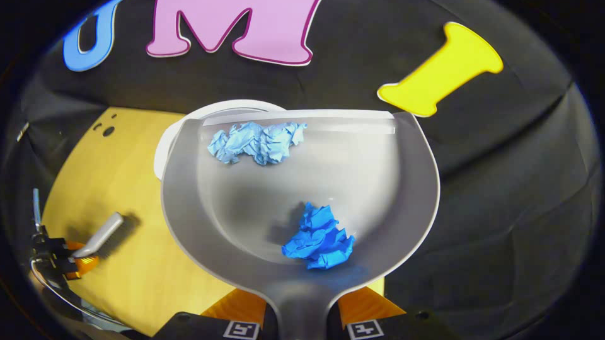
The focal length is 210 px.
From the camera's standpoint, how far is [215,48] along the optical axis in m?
0.29

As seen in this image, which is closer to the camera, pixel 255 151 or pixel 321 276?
pixel 321 276

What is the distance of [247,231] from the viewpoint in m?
0.15

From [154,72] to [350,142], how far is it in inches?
20.21

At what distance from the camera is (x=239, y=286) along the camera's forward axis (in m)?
0.10

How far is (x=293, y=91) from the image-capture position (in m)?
0.41

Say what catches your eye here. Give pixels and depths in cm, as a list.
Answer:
- grey dustpan [297, 204]: 16.0 cm
- darker blue crumpled paper wad [319, 246]: 12.6 cm
- pale blue crumpled paper wad [257, 141]: 17.5 cm

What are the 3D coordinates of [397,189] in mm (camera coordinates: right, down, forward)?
(80, 18, 156)

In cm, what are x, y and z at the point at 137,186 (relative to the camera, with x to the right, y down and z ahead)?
(-43.8, 4.0, 40.0)

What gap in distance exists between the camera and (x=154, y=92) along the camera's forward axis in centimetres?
42.5

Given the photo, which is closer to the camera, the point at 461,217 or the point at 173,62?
the point at 173,62

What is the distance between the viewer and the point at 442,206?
0.64 metres

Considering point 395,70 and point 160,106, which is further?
point 160,106

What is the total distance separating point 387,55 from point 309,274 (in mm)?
376

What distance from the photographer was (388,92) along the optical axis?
1.177ft

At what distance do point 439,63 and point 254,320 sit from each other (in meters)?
0.45

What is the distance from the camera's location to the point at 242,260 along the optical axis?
13.0 centimetres

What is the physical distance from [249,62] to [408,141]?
33.3 cm
